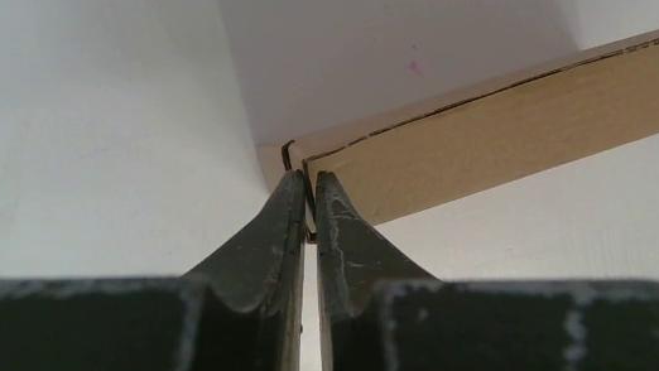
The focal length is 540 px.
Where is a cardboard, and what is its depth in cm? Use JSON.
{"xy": [534, 119], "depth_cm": 17.5}
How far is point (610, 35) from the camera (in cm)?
32.9
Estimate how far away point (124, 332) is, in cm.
3.2
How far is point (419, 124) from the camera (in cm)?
16.8
